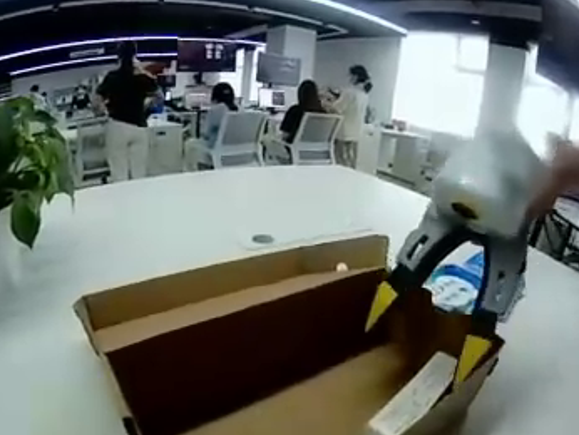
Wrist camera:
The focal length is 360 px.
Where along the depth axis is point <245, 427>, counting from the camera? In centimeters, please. 24.8cm from the camera.
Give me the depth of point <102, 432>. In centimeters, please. It's 22.4cm away.
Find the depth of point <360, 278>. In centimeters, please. About 34.5cm.
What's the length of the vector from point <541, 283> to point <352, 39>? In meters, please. About 6.110m, straight-line.
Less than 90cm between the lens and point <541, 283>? yes
